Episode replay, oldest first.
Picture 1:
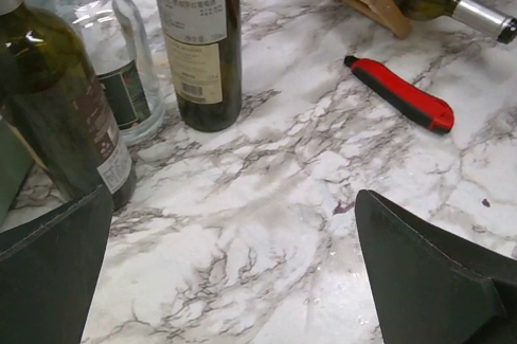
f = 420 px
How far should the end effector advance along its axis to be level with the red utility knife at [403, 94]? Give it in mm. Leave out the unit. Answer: 277
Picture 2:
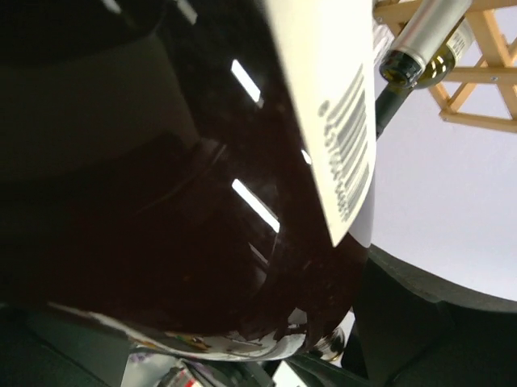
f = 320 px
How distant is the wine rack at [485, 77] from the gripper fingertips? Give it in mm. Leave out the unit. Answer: 364
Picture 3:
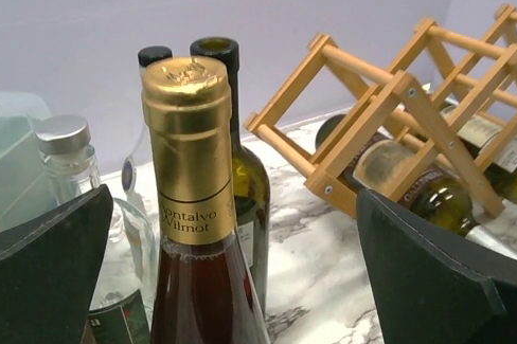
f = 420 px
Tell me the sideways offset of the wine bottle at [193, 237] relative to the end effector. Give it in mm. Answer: left: 15
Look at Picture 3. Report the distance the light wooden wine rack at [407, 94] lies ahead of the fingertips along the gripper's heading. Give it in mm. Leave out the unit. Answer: 168
